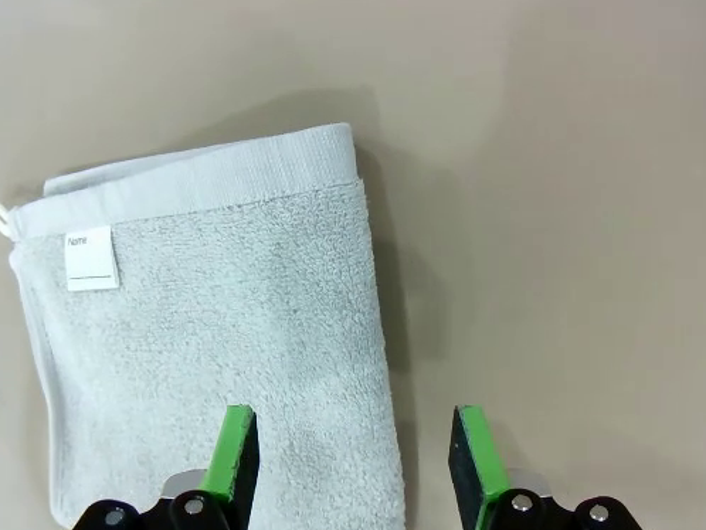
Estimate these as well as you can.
Between the spot at 394,176 and the spot at 104,313, the more distant from the lens is the spot at 104,313.
Along the camera's viewing axis, the spot at 623,91 is 145 mm out.
The distance from the camera to the spot at 601,206 is 155 mm.
Between the spot at 0,489 and the spot at 143,260, the one closer to the camera is the spot at 143,260.
From the lens, the spot at 124,146 is about 206 mm away.
The segment joining the spot at 104,313 and the spot at 124,146 has a length of 74 mm.
